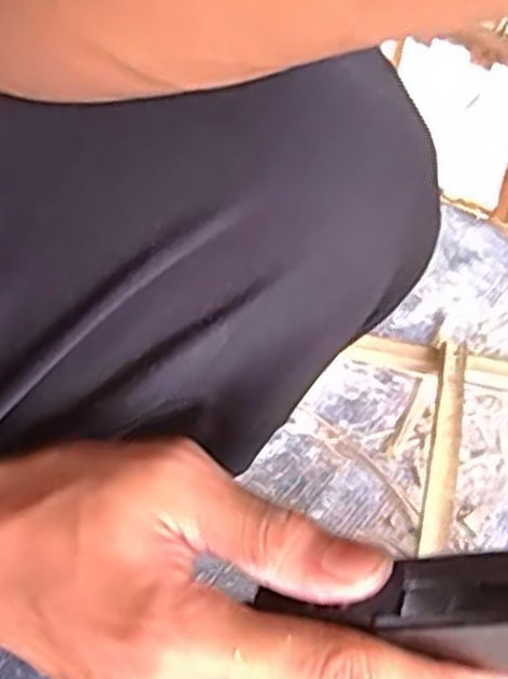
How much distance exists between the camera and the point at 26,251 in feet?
0.833

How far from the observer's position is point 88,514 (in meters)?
0.226

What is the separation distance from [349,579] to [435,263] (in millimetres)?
536

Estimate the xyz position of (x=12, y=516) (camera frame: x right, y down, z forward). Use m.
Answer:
(-0.071, 0.052, 0.235)

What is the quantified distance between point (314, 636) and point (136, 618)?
1.85 inches

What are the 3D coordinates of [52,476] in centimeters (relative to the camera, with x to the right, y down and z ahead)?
(-6.0, 4.1, 24.3)

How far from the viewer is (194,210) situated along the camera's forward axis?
0.248m

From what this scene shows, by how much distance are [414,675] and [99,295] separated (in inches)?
5.44

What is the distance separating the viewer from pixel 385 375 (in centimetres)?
64.3

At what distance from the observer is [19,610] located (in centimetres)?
23.3

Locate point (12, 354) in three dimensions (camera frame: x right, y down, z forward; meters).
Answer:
(-0.075, 0.005, 0.260)

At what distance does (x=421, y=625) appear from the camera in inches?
7.62

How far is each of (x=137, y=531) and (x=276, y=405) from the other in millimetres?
79

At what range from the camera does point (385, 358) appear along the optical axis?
0.644 metres

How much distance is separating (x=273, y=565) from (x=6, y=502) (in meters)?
0.084

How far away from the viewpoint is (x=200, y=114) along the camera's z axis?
0.254 meters

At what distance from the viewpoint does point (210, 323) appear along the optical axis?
255 millimetres
